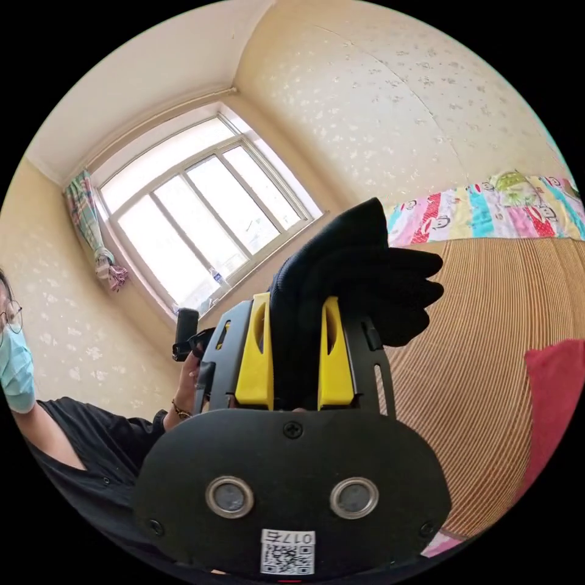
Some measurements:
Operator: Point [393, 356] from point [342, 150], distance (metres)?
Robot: 2.019 metres
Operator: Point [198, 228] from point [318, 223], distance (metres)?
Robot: 1.393 metres
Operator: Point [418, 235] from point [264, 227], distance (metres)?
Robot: 1.635 metres
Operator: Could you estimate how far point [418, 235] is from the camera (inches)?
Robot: 33.5 inches
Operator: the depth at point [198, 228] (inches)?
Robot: 65.8 inches
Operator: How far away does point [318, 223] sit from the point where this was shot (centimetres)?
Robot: 194.5 centimetres
